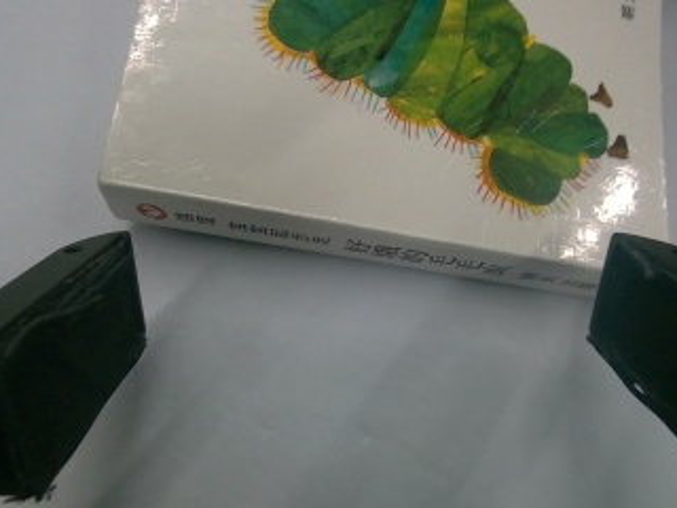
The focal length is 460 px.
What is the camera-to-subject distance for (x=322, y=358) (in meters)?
0.103

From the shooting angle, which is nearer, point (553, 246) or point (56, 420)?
point (56, 420)

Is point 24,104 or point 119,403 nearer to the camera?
point 119,403

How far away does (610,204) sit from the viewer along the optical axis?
0.356ft

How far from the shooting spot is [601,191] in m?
0.109

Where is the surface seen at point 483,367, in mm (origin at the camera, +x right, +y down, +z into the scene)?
(33, 26, 106)

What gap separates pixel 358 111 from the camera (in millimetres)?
108

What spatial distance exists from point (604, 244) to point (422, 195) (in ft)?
0.142

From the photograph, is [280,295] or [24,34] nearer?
[280,295]

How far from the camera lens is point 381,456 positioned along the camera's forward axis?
96mm

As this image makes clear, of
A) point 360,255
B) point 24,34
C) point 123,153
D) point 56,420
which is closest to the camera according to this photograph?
point 56,420

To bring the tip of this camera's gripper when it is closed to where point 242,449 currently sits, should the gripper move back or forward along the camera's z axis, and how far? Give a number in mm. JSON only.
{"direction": "back", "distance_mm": 20}

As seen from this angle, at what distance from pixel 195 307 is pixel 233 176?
3.4 cm

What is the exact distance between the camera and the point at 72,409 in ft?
0.209

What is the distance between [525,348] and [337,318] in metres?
0.045

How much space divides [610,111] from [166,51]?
0.351ft

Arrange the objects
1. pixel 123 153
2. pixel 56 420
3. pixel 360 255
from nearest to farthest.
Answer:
1. pixel 56 420
2. pixel 123 153
3. pixel 360 255

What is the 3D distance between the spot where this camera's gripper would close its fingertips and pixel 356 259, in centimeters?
0.8

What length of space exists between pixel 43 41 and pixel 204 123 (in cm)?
8.2

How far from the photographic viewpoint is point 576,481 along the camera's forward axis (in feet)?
0.319

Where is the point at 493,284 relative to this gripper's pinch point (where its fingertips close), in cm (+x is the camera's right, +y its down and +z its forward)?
(2.9, 0.0, 0.1)

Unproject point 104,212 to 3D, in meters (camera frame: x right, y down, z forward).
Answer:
(-0.057, -0.010, 0.113)

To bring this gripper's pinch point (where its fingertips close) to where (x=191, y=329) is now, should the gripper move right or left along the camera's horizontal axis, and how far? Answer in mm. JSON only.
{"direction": "left", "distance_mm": 43}

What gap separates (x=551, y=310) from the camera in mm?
114

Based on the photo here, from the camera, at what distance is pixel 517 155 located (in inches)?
4.32

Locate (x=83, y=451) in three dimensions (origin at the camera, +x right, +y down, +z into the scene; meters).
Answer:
(-0.051, 0.039, 0.091)
